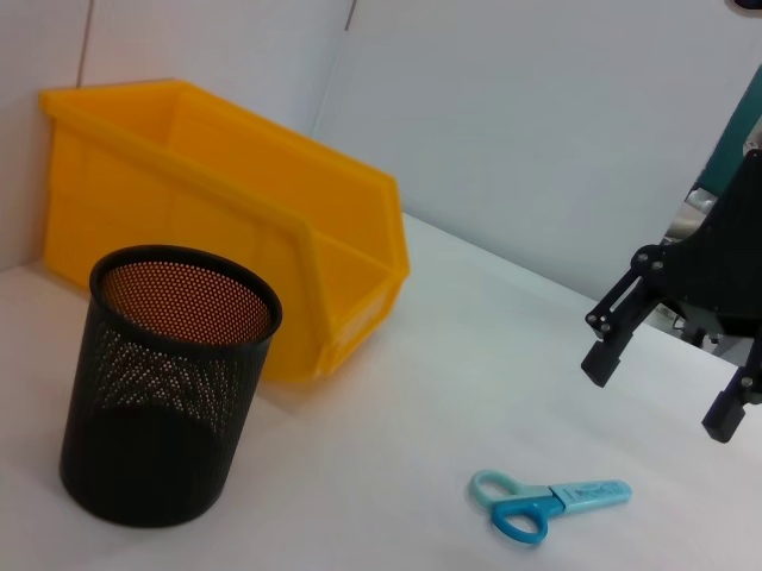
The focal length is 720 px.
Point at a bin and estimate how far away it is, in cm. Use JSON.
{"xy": [160, 161], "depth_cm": 40.8}
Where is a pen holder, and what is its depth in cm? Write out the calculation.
Location: (181, 326)
Edge pixels: (149, 525), (193, 249)
Apparent size = sqrt((193 - 149)^2 + (525 - 249)^2) = 279 px
Physical size ≈ 12.8 cm
Distance from the camera = focal length * physical size / apparent size = 720 * 12.8 / 279 = 33.0 cm
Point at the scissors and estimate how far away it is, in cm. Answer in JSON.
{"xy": [536, 502], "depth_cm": 42.7}
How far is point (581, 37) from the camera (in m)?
0.727
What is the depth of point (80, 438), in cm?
31.8
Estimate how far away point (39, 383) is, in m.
0.389
